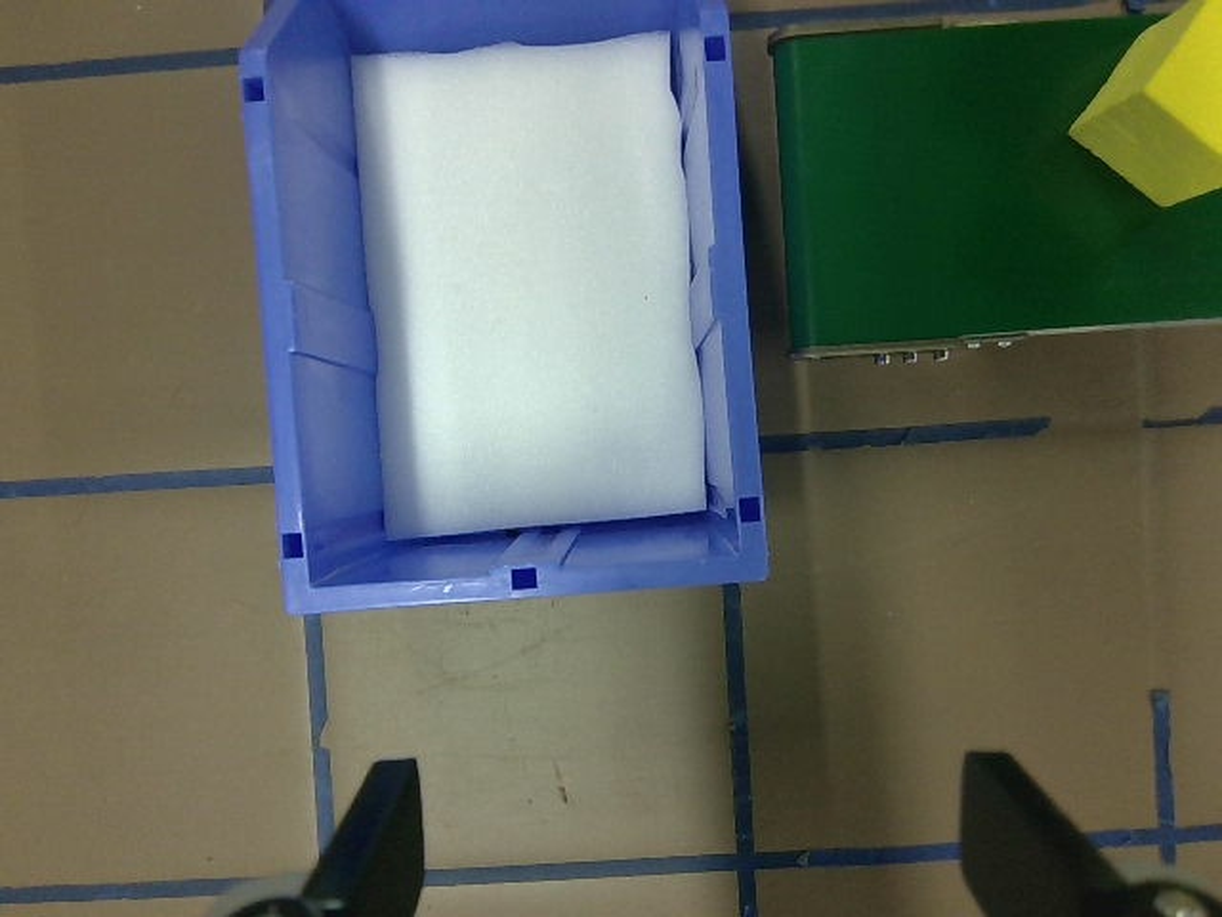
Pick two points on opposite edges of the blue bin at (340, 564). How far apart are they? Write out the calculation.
Actual size ≈ 19.6 cm
Edge pixels: (263, 309), (743, 274)
Size in the image = √((743 − 263)² + (309 − 274)²) = 481 px
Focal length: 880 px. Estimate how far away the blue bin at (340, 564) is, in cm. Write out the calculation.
Depth = focal length × actual size / size in the image = 880 × 19.6 / 481 = 35.9 cm
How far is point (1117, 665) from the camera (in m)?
0.49
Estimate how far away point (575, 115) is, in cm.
46.0
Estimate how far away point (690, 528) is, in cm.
44.3
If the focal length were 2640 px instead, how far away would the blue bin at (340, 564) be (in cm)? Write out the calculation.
Depth = focal length × actual size / size in the image = 2640 × 19.6 / 481 = 107.6 cm
